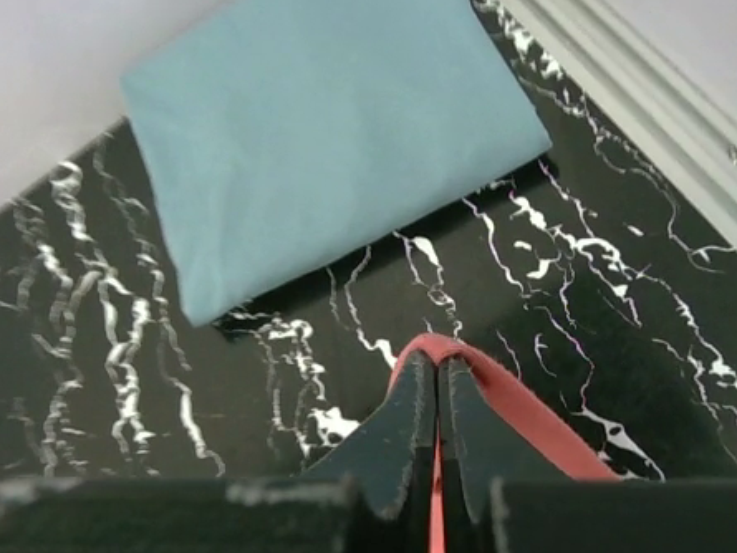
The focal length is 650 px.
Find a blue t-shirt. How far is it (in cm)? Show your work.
Location: (322, 113)
Edge pixels: (155, 201), (481, 24)
Size in the image = √((481 - 155)² + (201 - 24)²) = 371 px
Actual size ≈ 26.0 cm
Distance = focal length × actual size / size in the image = 650 × 26.0 / 371 = 45.6 cm
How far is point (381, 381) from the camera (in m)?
0.410
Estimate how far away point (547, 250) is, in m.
0.408
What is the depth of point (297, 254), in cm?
42.3
